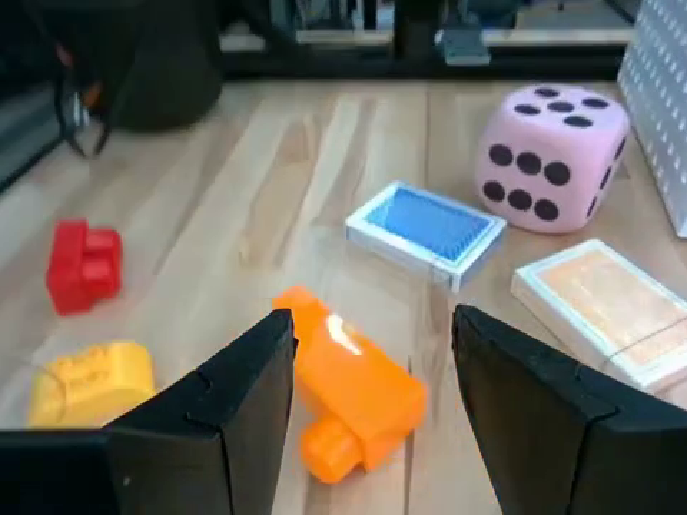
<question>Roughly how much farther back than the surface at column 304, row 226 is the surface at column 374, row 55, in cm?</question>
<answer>21.1 cm</answer>
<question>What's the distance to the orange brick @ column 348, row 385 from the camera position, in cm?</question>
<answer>21.5 cm</answer>
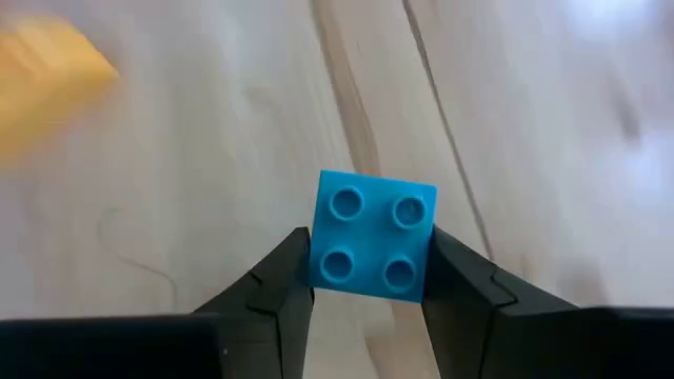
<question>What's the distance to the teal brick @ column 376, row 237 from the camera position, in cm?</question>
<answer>9.1 cm</answer>
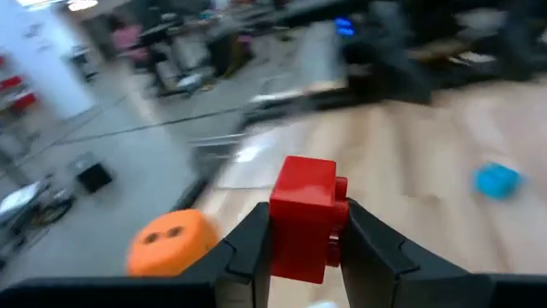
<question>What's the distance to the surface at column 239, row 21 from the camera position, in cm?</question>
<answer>488.0 cm</answer>
